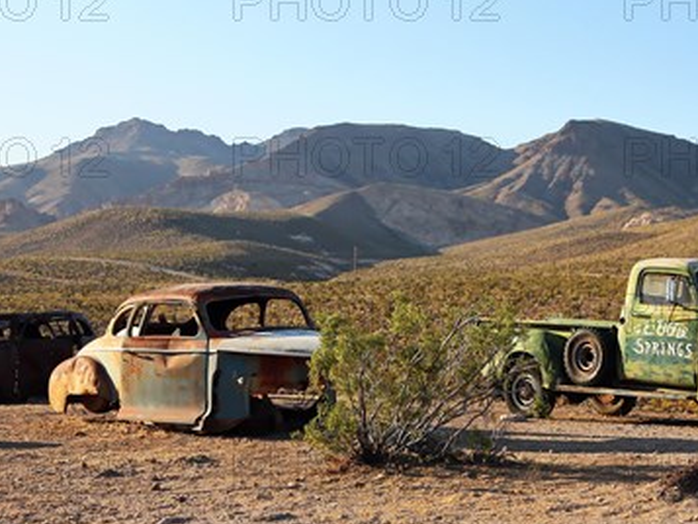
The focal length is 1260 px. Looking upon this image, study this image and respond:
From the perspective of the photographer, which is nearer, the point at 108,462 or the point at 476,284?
the point at 108,462

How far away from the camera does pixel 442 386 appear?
12456 millimetres

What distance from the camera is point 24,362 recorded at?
20341mm

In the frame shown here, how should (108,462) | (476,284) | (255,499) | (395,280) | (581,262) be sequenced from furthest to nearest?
(581,262), (395,280), (476,284), (108,462), (255,499)

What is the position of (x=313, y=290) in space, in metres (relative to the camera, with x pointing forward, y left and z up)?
(54.91, 1.51, -1.22)

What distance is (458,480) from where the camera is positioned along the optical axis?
11707 millimetres

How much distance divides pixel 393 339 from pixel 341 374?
81 cm

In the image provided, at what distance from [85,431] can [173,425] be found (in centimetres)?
117

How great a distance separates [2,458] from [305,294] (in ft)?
127

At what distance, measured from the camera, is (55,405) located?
55.0ft

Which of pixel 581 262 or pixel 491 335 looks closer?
pixel 491 335

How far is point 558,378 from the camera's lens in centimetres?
1702

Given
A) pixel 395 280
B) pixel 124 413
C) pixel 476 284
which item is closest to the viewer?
pixel 124 413

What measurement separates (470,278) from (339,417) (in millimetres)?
44096

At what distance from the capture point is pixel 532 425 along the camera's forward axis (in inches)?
643

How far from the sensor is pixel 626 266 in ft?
237

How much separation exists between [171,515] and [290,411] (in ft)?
17.3

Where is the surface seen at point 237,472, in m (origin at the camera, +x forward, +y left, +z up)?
(12.36, 1.07, -2.02)

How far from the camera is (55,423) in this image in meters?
16.9

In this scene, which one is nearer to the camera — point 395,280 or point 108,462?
point 108,462

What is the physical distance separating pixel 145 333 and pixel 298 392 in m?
2.63

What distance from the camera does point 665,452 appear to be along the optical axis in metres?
13.4

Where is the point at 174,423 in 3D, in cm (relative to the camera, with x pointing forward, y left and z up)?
(1518, 205, -190)
